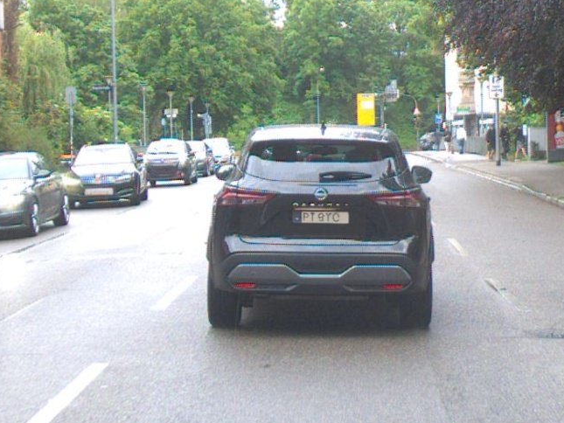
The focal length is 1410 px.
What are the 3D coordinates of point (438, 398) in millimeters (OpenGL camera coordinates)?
(940, -1066, -8469)

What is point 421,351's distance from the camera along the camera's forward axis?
10.3m

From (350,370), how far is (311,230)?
4.12 feet

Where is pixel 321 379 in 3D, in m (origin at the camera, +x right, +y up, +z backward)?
(0.26, -1.06, -9.37)

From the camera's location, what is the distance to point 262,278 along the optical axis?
1060 centimetres

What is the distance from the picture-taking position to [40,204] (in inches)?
1001

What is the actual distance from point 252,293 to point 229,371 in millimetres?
1141

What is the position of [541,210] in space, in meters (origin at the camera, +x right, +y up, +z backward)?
(5.46, 0.03, -29.46)

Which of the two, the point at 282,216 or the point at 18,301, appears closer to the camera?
the point at 282,216

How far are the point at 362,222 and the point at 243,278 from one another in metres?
0.97

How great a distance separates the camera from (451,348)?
1037cm

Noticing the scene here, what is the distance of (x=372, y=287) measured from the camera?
10567mm

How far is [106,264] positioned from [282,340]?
7.45 metres

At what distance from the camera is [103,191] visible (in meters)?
34.5

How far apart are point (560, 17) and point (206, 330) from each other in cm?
2564

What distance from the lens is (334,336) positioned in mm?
10875

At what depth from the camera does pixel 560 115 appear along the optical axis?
179 ft

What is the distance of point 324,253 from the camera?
10.6 m

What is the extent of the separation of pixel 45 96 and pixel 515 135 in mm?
22563
